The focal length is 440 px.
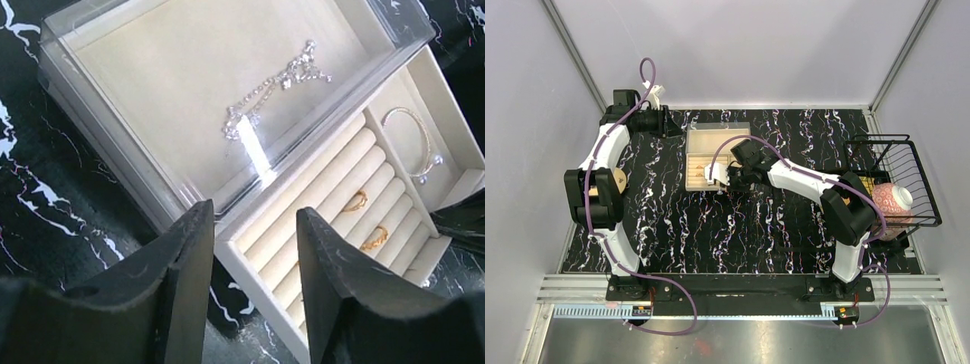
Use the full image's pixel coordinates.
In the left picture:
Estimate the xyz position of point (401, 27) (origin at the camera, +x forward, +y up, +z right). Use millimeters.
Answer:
(331, 122, 126)

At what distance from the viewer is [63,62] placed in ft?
0.718

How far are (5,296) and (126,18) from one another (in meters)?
0.258

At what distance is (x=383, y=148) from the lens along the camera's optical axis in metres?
0.358

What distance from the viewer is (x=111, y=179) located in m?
0.310

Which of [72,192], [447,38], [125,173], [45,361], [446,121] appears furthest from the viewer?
[447,38]

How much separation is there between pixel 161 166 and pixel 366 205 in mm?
180

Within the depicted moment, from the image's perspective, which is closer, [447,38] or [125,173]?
[125,173]

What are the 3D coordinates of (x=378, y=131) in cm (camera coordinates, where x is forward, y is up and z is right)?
(35.6, 4.2, 11.3)

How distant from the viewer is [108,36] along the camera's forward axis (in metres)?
0.262

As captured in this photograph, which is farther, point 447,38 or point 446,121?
point 447,38

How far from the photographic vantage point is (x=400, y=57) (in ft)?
1.095

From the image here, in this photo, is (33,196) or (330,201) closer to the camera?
(33,196)

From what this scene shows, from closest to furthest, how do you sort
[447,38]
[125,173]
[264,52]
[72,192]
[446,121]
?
[125,173]
[72,192]
[264,52]
[446,121]
[447,38]

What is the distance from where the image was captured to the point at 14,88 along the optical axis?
287mm

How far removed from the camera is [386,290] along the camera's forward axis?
7.7 cm

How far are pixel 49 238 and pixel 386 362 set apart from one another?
276 mm

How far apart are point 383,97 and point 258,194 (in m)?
0.168

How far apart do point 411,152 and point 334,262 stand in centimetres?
31.1

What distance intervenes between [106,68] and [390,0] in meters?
0.217

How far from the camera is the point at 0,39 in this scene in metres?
0.286

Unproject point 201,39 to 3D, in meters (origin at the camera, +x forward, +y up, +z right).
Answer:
(0.299, 0.099, -0.028)

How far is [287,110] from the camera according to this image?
0.326 meters
